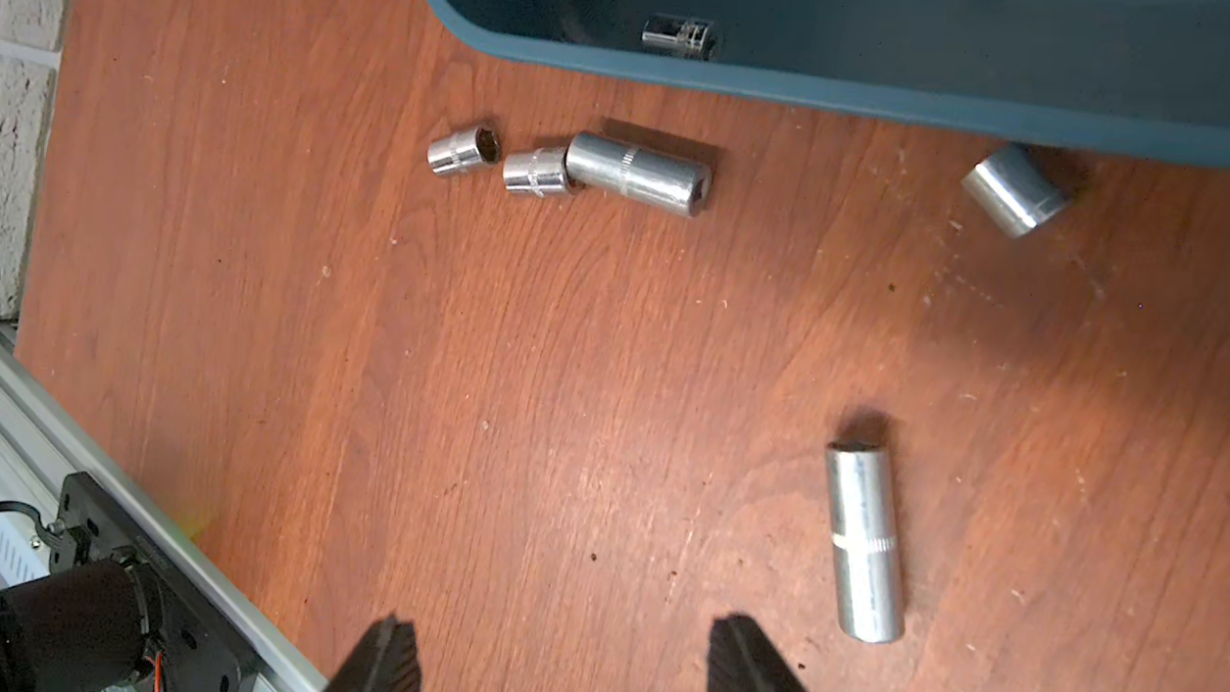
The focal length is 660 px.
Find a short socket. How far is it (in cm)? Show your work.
Position in the image: (469, 149)
Edge pixels: (430, 164), (498, 140)
Size in pixels = √((498 - 430)² + (164 - 140)²) = 72 px
Real size ≈ 2.8 cm
Distance from the camera = focal length · real size / size in pixels = 660 · 2.8 / 72 = 25.7 cm
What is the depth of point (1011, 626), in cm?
17.3
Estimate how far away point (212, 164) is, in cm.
36.0
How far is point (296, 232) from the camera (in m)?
0.321
